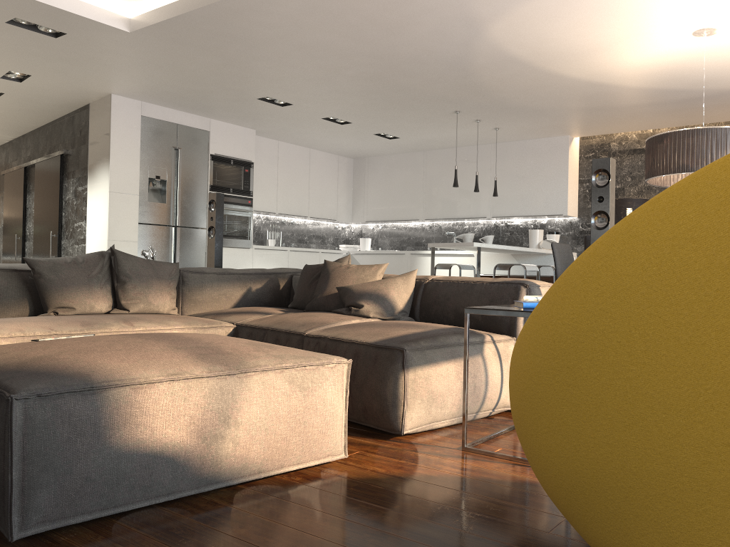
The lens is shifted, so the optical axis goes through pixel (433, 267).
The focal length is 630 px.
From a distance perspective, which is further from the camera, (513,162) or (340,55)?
(513,162)

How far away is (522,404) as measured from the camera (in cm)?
121

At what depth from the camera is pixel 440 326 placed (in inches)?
118

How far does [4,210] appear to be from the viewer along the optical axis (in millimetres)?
9225

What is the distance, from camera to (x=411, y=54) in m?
5.20

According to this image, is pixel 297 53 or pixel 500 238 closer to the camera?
pixel 297 53

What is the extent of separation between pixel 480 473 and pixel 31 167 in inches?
343

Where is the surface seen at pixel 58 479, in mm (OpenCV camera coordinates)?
(-936, 530, 1563)

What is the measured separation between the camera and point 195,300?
4063 mm

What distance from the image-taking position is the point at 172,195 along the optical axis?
718 centimetres

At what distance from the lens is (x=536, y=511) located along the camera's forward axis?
1848mm

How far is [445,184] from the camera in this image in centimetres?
911

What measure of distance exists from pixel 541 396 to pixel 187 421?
3.72ft

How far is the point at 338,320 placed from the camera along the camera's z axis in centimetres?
328

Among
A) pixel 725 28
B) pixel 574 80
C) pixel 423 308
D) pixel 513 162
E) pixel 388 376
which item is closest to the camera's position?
pixel 388 376

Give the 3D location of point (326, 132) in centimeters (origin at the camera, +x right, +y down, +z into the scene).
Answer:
(-141, -177, 823)

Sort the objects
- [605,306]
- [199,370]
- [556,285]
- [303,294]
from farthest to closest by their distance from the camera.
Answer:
[303,294] > [199,370] > [556,285] > [605,306]

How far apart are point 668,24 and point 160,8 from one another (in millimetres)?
3696

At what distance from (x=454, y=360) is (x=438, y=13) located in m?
2.69

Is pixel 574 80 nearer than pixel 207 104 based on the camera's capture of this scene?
Yes

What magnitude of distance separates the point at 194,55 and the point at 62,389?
14.6 ft

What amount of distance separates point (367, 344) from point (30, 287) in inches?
79.5

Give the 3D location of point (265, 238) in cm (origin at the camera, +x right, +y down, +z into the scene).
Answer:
(-243, -41, 907)
